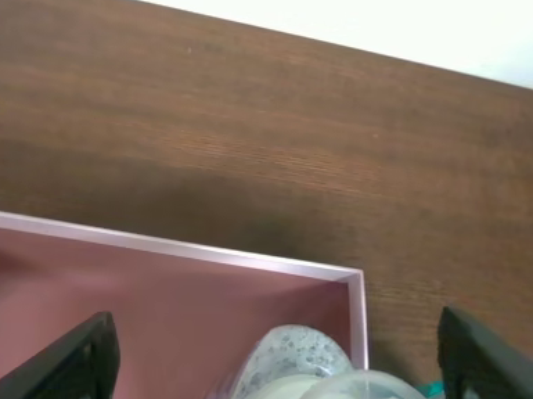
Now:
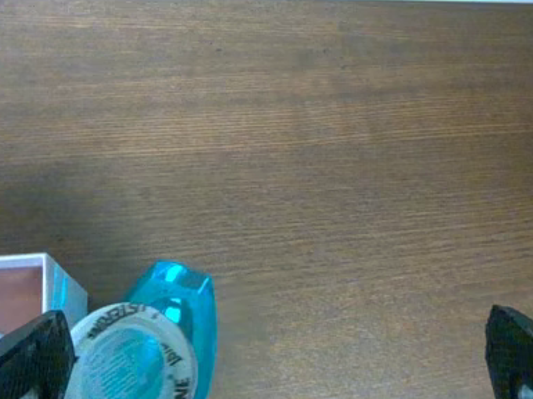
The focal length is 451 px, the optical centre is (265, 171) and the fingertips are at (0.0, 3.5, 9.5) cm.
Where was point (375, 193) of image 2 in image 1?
out of view
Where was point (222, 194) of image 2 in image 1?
[420, 249]
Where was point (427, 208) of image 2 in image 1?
out of view
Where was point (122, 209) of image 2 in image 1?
[329, 243]
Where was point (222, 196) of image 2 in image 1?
[420, 250]
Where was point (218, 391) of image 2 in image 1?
out of view
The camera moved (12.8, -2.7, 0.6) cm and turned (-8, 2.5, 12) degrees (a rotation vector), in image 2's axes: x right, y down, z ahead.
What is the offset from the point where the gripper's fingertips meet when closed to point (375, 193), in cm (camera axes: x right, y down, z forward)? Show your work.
Match in image 1: out of view, so can't triangulate
Estimated depth ≈ 33.3 cm
Right of the camera = (x - centre x) * depth / focal length = (375 - 265) * 33.3 / 451 = 8.1 cm
Down from the camera = (y - centre y) * depth / focal length = (193 - 171) * 33.3 / 451 = 1.6 cm
Offset = (right, down, depth) - fingertips = (8.1, 1.6, 33.3) - (0.0, 3.5, 9.5) = (8.1, -1.9, 23.8) cm
Between the fingers? no
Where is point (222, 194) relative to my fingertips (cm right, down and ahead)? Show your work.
Match in image 1: (420, 249)
Lens distortion: small
Without the rotation = (420, 249) rotated by (8, -2.5, -12) degrees = (403, 154)
Shift in x = 403 - 222 = 181 px
Pixels from centre = 403 - 265 = 138 px
Depth = (focal length * move right - pixels from centre * move ahead) / shift = (451 * 12.8 - 138 * 0.6) / 181 = (5772.8 - 82.8) / 181 = 5690 / 181 = 31.4 cm
Right of the camera = (x - centre x) * depth / focal length = (222 - 265) * 31.4 / 451 = -3.0 cm
Down from the camera = (y - centre y) * depth / focal length = (194 - 171) * 31.4 / 451 = 1.6 cm
Offset = (right, down, depth) - fingertips = (-3.0, 1.6, 31.4) - (0.0, 3.5, 9.5) = (-3.0, -1.9, 21.9) cm
Between the fingers? no
